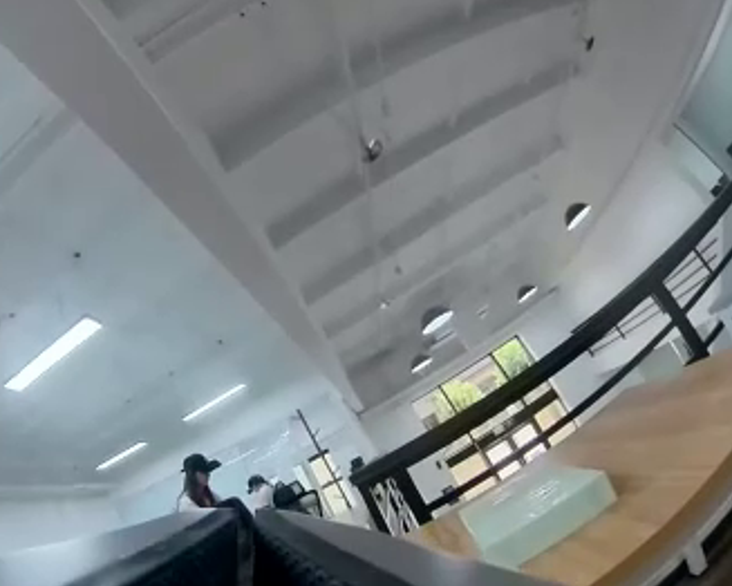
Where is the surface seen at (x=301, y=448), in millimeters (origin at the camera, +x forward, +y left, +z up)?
(5922, 1107, -2930)

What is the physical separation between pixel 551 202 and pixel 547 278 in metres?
1.726

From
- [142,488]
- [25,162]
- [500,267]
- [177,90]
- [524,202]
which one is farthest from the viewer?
[500,267]

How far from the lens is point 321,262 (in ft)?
16.510

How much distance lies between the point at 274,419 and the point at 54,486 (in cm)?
456.5

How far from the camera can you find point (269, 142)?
2783 millimetres

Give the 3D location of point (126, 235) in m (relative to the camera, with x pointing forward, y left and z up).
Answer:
(2.662, 2.184, 0.622)

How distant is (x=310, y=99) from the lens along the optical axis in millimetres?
2884

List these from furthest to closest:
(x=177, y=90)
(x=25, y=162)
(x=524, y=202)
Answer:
1. (x=524, y=202)
2. (x=177, y=90)
3. (x=25, y=162)

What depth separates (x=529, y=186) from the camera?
264.56 inches

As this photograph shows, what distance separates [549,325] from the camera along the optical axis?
7.991m

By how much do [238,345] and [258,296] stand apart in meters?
3.794

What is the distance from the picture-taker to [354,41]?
274.9cm

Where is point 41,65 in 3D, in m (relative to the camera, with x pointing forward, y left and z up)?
(0.562, 0.780, 0.670)

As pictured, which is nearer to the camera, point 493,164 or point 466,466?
point 493,164

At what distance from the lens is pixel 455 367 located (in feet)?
26.285

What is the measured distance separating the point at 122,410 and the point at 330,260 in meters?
4.507

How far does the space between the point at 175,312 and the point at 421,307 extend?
5.297 meters

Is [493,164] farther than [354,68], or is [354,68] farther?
[493,164]

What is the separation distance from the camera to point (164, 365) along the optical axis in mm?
4548

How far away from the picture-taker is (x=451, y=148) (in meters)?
4.735

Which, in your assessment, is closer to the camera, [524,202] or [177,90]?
[177,90]

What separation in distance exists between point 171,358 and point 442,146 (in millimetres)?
4877
